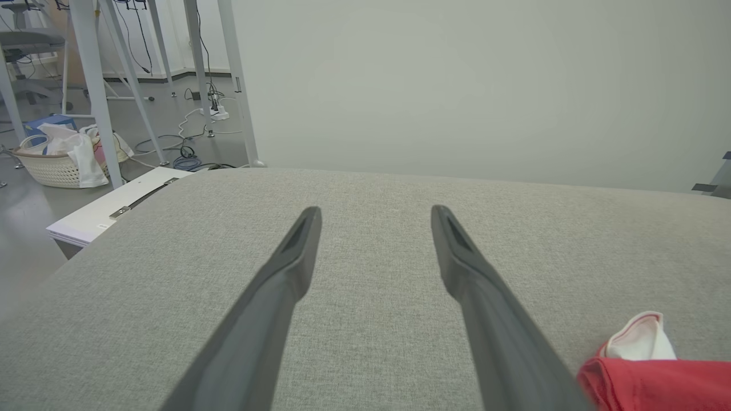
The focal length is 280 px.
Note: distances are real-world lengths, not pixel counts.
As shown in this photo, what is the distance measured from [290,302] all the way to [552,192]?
0.49 metres

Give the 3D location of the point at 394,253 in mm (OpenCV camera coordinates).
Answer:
(33, 62, 300)

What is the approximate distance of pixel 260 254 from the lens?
0.30 m

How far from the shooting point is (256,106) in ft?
2.20

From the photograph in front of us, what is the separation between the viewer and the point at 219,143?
1.50m

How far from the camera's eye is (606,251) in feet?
1.02

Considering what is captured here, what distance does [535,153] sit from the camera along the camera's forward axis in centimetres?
65.2

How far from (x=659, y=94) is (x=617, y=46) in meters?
0.16

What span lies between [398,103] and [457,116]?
13.7cm

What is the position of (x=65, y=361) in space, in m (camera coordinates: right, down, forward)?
(-0.234, 0.129, 0.201)

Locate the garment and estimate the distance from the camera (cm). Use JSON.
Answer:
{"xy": [657, 377], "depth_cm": 14.3}

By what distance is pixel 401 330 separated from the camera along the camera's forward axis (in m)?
0.23

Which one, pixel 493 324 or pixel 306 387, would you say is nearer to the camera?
pixel 493 324

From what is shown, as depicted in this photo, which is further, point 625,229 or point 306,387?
point 625,229

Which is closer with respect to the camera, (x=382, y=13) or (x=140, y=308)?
(x=140, y=308)

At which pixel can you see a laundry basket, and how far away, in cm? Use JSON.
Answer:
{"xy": [63, 160], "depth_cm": 98.5}

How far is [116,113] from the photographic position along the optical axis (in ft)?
6.39

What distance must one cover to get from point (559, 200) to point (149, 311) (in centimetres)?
52.5

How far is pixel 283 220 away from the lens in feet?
1.13
